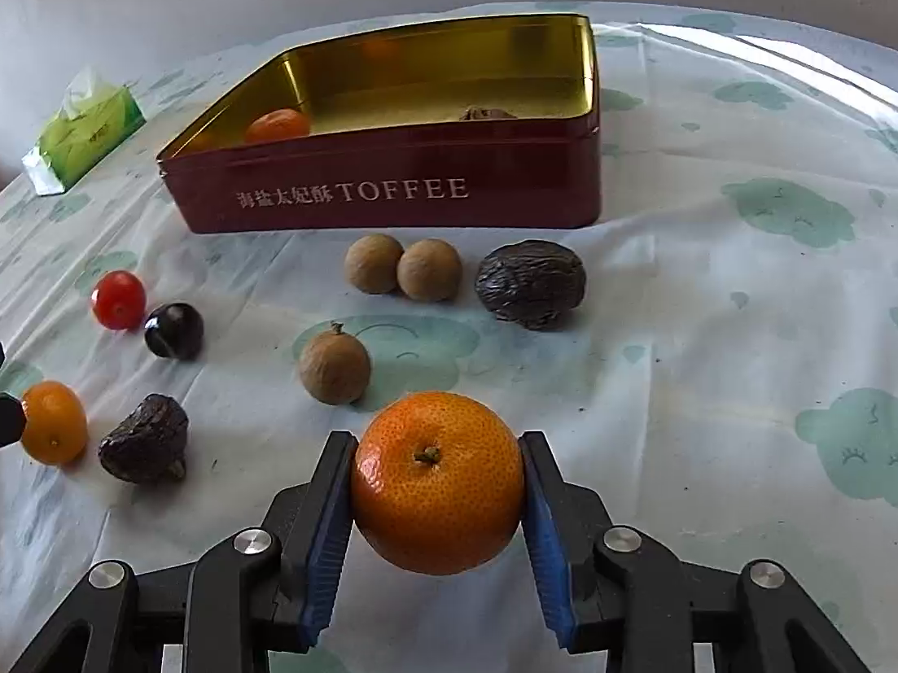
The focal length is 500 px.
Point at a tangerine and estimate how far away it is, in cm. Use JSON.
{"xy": [437, 480], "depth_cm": 9.4}
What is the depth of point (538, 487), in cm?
9.4
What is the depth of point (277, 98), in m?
0.345
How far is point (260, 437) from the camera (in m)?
0.165
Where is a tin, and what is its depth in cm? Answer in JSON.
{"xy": [391, 188], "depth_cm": 21.5}
